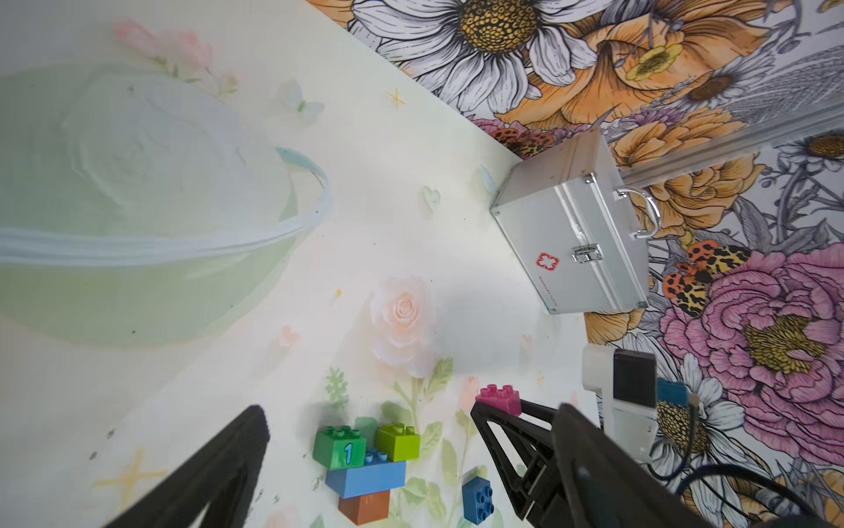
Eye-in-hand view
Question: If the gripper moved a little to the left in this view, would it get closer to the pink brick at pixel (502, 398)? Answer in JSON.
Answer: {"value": "no"}

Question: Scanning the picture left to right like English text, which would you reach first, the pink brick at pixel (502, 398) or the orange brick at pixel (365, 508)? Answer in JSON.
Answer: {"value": "the orange brick"}

